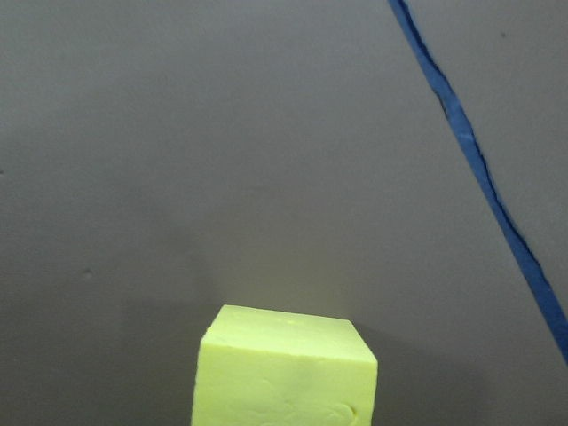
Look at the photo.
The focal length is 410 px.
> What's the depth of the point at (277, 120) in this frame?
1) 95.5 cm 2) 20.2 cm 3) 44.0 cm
2
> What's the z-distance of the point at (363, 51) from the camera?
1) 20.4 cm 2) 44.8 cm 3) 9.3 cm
1
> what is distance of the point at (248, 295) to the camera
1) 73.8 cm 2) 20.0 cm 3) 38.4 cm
2
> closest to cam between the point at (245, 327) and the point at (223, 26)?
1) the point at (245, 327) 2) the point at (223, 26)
1
